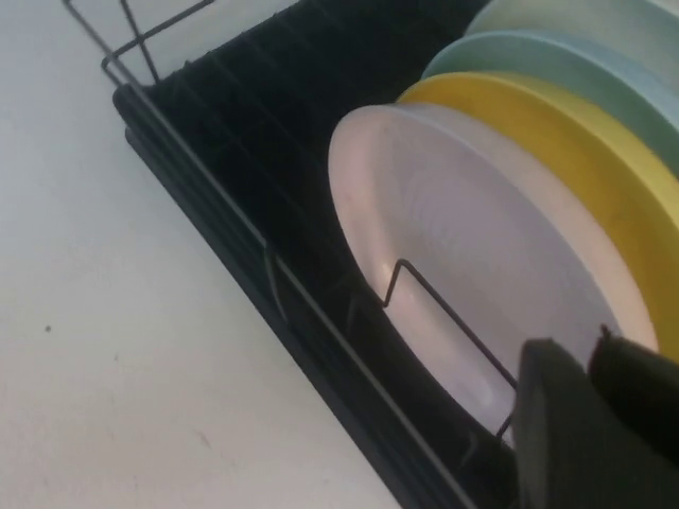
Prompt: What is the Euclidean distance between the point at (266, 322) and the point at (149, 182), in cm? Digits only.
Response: 14.1

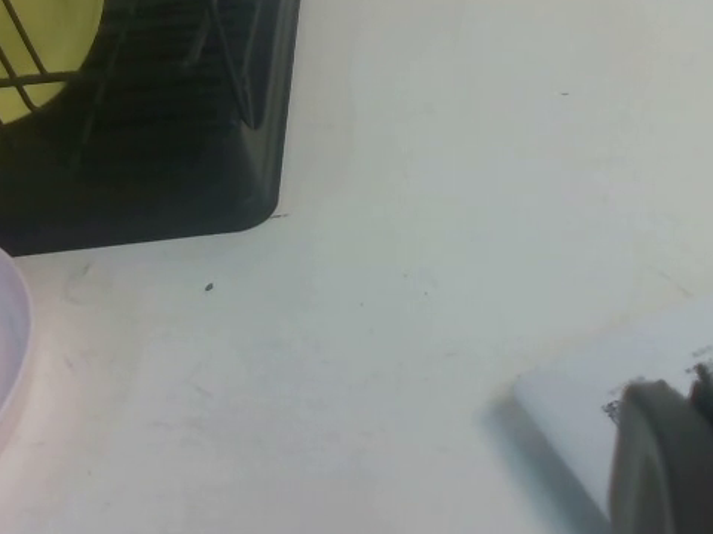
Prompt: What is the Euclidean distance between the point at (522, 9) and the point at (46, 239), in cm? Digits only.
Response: 28.3

